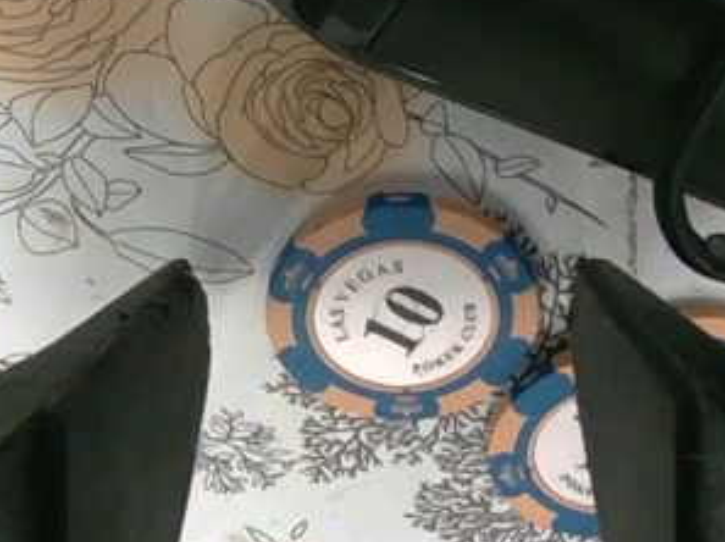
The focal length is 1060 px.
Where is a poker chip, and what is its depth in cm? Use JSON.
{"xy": [401, 284], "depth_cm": 15.4}
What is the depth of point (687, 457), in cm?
8.9
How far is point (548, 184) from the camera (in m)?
0.146
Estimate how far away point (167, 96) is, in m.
0.139
